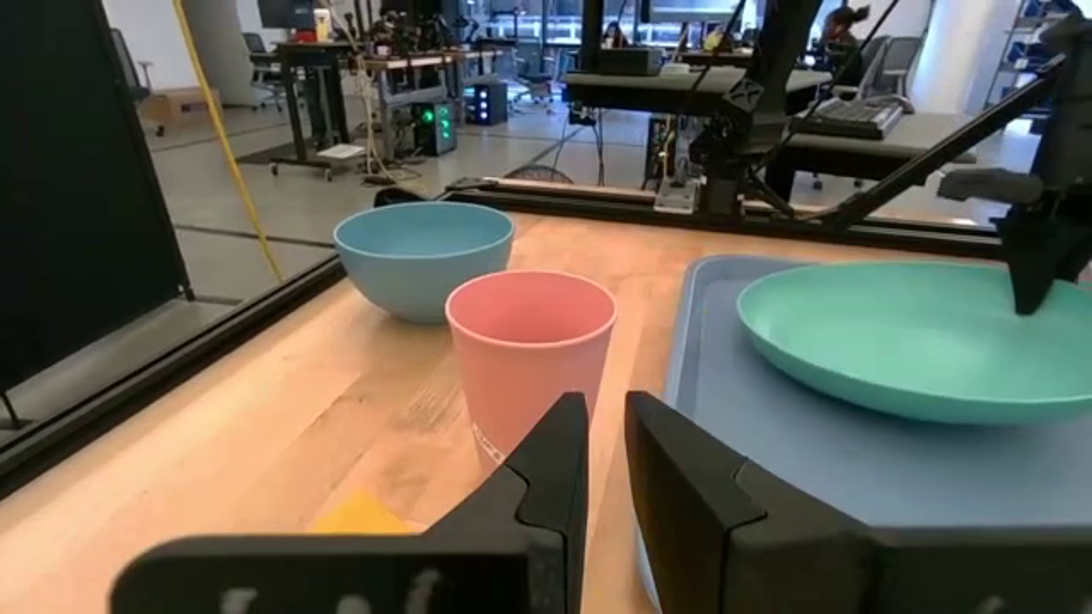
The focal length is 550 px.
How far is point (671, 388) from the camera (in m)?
0.363
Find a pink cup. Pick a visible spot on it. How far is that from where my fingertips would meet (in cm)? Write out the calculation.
Where the fingertips would meet: at (601, 409), depth ≈ 11.0 cm
Pink cup: at (531, 362), depth ≈ 23.6 cm
Ahead = object depth − fingertip depth = 23.6 − 11.0 = 12.6 cm
Right of the fingertips ≈ -1.8 cm
Down from the fingertips ≈ 0.2 cm
Total distance = √(ahead² + right² + down²) = √(12.6² + (-1.8)² + 0.2²) = 12.7 cm
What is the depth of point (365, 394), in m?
0.370
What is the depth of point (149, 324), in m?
2.046
